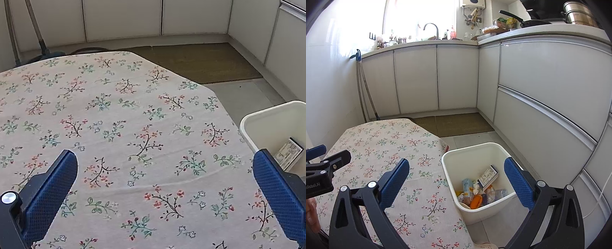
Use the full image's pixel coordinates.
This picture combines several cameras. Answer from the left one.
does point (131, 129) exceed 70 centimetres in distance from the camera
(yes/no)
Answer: No.
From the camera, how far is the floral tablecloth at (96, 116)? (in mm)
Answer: About 402 millimetres.
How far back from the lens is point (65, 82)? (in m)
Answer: About 0.460 metres.
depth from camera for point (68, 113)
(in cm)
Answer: About 40.4 centimetres.
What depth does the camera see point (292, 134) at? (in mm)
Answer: About 472 millimetres.
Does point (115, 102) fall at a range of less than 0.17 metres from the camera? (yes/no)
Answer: No.
